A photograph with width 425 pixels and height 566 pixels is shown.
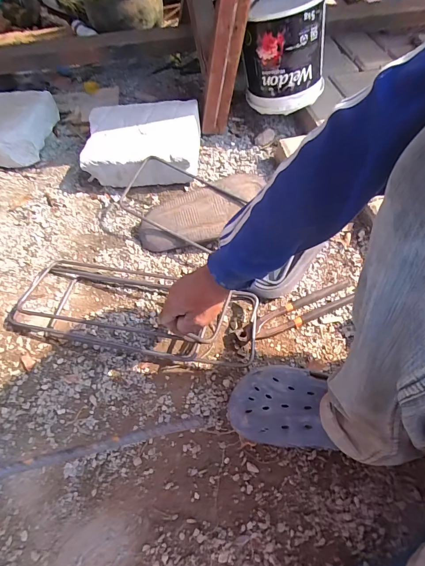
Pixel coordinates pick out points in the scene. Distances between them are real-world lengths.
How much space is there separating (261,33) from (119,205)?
43.9 cm

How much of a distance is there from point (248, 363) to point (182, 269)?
22.1cm

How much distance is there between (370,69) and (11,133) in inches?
36.61

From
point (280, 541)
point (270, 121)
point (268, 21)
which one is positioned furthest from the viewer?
point (270, 121)

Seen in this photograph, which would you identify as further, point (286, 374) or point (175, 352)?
point (175, 352)

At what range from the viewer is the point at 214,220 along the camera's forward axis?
2.034ft

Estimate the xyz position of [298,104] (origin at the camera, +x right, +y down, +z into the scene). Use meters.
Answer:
(0.198, -0.408, 0.751)

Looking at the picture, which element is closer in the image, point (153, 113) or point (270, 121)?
point (153, 113)

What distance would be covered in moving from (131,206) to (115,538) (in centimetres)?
57.4

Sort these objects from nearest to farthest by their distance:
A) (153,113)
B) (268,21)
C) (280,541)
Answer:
(280,541), (268,21), (153,113)

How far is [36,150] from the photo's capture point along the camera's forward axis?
0.758 metres

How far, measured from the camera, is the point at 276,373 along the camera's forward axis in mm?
474

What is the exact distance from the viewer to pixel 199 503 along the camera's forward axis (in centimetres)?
43.6

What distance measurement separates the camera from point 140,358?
21.39 inches

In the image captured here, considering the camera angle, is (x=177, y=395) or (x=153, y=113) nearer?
(x=177, y=395)

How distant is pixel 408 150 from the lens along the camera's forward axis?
0.183m

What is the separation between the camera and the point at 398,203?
0.600 ft

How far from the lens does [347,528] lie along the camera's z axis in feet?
1.356

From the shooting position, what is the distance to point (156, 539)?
0.419 metres

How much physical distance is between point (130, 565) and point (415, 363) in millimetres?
424

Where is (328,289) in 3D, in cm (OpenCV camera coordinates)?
(20.4, 1.1, 57.7)

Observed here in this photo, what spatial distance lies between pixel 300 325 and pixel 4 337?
51.2 cm

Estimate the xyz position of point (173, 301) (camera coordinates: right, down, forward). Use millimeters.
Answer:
(-53, 25, 447)
